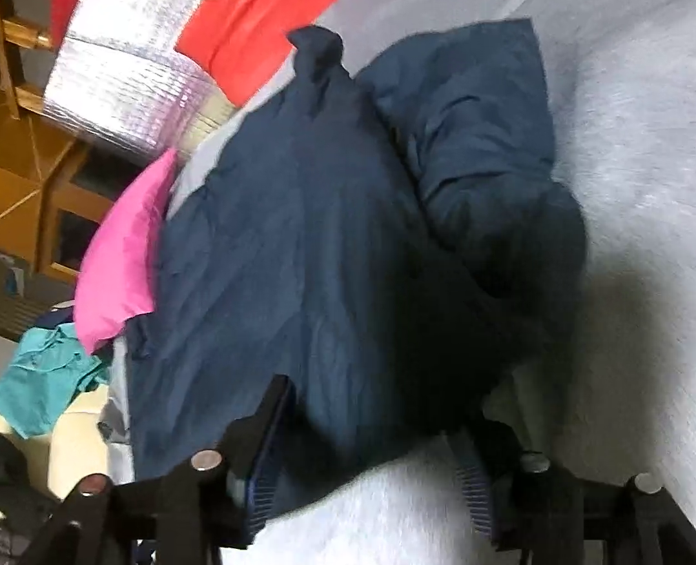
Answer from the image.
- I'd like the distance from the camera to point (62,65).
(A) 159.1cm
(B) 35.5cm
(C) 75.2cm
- (C)
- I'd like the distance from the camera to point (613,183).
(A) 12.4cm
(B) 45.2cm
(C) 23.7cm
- (A)
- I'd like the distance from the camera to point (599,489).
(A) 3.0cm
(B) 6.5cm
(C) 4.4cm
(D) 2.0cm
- (B)
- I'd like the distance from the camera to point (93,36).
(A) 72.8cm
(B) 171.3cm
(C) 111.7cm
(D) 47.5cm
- (A)
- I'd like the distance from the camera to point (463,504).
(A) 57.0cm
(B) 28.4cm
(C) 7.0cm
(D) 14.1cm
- (D)
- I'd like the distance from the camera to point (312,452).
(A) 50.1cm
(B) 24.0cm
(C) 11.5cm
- (C)
